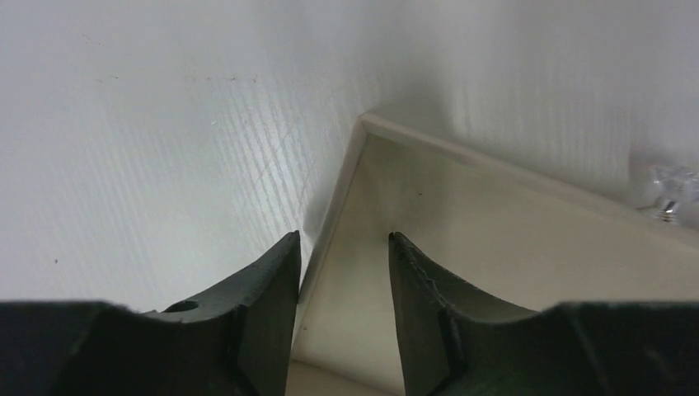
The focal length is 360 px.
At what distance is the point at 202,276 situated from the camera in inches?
6.83

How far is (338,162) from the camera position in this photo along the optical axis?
5.85 inches

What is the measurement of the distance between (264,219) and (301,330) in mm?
58

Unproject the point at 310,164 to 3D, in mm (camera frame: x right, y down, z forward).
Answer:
(-16, -15, 150)

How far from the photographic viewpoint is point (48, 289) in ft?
0.615

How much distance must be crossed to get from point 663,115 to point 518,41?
0.196 feet

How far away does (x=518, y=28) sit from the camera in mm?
126

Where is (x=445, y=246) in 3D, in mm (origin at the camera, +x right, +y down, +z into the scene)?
(42, 20, 152)

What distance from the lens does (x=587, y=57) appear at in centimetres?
12.6

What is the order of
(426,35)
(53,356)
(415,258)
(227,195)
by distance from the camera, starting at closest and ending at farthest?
(53,356) < (415,258) < (426,35) < (227,195)

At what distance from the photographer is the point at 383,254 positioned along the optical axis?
0.156 meters

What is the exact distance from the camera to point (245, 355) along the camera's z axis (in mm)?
64

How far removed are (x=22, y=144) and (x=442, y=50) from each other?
188 mm

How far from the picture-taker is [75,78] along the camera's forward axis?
150 millimetres

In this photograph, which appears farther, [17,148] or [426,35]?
[17,148]

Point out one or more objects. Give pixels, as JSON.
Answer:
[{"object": "clear faceted knob", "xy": [668, 194]}]

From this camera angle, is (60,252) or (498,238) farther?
(60,252)

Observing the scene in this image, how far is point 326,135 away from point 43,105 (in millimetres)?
125
